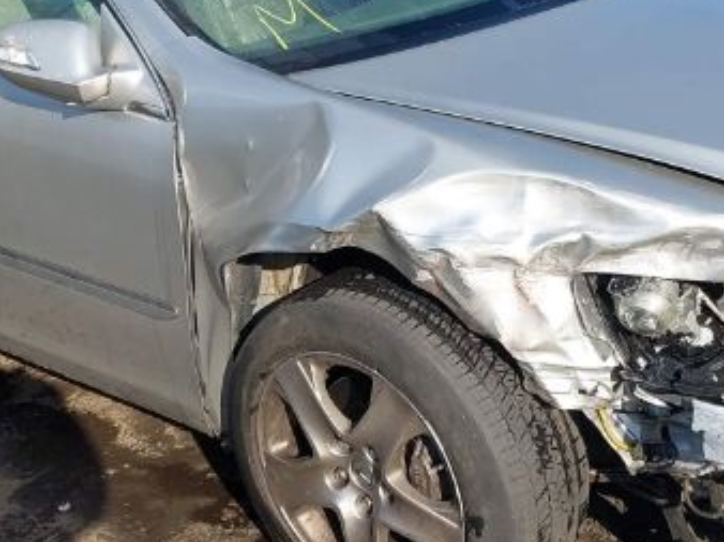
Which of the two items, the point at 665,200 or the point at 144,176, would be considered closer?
the point at 665,200

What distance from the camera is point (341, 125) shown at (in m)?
3.04

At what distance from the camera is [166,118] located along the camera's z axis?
3275mm

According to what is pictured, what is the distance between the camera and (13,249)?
147 inches

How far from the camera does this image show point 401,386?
115 inches

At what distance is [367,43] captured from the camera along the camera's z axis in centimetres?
336

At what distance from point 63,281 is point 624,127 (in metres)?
1.42

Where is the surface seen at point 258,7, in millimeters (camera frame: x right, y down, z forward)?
(-230, -585, 3483)

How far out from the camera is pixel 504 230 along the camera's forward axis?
281 cm

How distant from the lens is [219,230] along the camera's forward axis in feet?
10.5

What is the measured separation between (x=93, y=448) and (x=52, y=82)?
3.90 feet

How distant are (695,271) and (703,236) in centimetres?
6

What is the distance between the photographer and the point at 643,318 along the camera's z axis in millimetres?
2784

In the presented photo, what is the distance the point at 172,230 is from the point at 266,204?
0.30 metres

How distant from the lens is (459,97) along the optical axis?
9.99 ft

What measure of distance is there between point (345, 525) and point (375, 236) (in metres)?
0.64

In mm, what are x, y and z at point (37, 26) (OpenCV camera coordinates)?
(-677, -511, 3303)

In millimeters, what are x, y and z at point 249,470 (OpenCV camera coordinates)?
(-235, 416, 3338)

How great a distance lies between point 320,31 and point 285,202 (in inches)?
21.4

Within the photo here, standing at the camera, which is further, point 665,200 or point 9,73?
point 9,73
